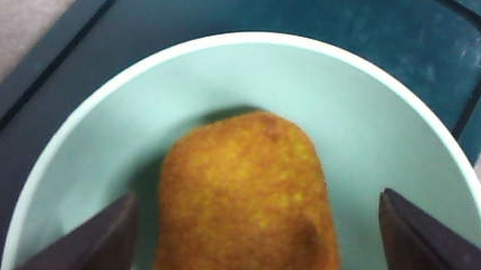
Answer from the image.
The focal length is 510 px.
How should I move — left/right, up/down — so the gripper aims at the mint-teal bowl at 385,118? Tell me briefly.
Move 3.6 centimetres to the right and 0.9 centimetres up.
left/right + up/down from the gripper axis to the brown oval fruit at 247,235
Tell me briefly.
Jog 0.5 centimetres to the left and 1.4 centimetres down.
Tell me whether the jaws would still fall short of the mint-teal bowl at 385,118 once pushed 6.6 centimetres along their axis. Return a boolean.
false
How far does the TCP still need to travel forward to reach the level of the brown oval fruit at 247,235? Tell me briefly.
Roughly 0.7 centimetres.
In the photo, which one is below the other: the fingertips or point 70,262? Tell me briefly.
Point 70,262 appears below the fingertips in the photo.
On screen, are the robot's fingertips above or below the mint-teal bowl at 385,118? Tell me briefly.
In the camera image, the robot's fingertips are below the mint-teal bowl at 385,118.
